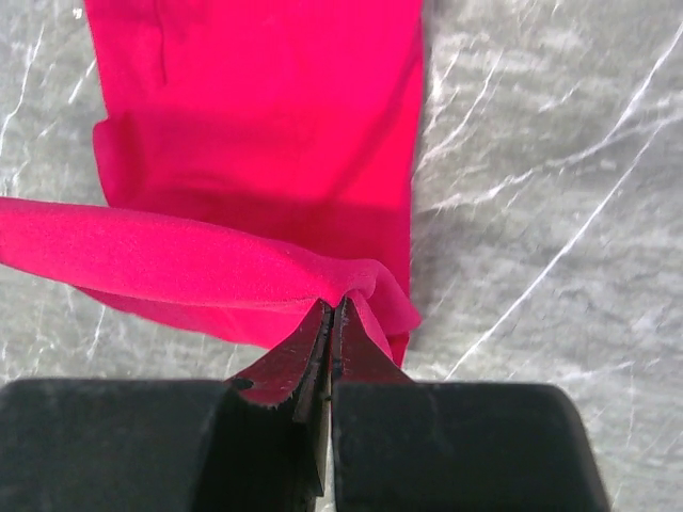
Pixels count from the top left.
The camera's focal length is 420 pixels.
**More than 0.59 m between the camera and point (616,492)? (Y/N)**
N

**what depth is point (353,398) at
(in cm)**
about 3.3 cm

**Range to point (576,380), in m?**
about 0.291 m

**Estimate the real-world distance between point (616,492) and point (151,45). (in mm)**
about 472 mm

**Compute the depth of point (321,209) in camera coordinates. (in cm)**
about 29.4 cm

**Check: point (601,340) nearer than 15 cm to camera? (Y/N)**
N

